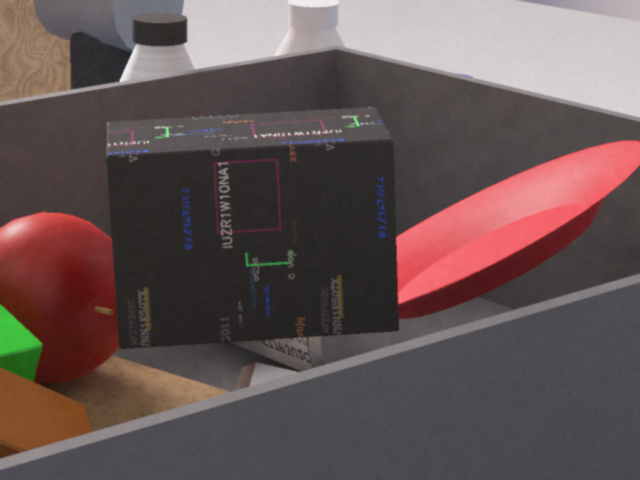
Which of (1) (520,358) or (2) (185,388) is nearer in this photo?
(1) (520,358)

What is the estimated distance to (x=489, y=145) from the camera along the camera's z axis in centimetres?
116.0

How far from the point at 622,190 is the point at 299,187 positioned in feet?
0.871

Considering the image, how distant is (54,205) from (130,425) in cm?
46.1

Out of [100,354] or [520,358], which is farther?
[100,354]

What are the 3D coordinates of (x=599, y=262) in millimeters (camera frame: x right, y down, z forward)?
(142, 11, 1116)

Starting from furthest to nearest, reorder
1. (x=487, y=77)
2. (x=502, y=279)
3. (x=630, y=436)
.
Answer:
(x=487, y=77) → (x=502, y=279) → (x=630, y=436)

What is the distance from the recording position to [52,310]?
37.30 inches

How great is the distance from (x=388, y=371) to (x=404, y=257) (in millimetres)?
299

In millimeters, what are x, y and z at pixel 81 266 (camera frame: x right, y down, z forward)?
(-103, 11, 954)

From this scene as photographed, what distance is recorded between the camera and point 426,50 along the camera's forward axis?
5959mm

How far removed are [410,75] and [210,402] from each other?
0.521m

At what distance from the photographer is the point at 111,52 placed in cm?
142.0

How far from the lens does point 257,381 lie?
0.915 m

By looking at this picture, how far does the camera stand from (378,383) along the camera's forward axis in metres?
0.746

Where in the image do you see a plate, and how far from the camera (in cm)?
[506, 228], 102.8 cm

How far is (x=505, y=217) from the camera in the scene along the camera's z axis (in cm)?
104.0

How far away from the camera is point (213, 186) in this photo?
88.0 cm
